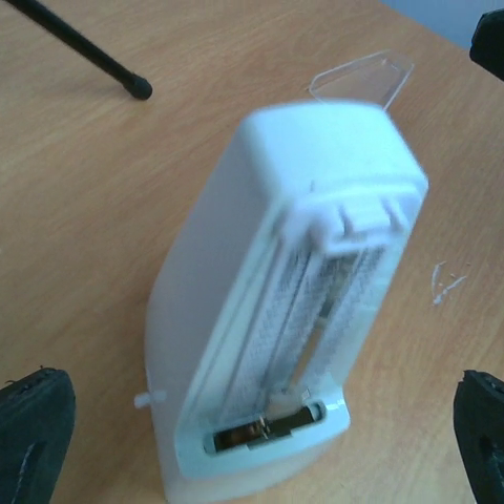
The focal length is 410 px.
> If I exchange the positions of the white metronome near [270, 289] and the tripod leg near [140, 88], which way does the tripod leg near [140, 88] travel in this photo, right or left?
right
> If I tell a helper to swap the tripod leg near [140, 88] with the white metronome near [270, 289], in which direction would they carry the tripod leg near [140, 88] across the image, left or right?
right
